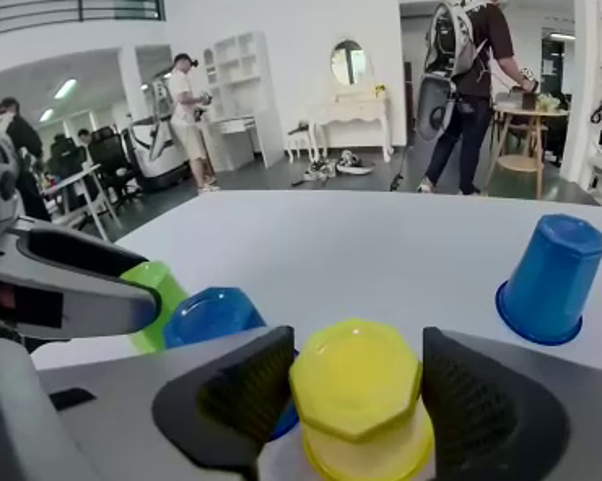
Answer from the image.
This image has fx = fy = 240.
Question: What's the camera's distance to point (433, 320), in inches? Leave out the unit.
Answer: 6.8

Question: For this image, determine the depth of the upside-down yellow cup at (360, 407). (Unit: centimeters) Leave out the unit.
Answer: 7.2

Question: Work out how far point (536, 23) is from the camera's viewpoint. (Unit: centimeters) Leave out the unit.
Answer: 231.5

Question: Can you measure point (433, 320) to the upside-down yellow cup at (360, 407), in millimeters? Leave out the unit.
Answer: 131

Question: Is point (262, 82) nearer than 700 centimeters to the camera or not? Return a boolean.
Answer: true

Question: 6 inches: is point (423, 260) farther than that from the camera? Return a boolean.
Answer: true

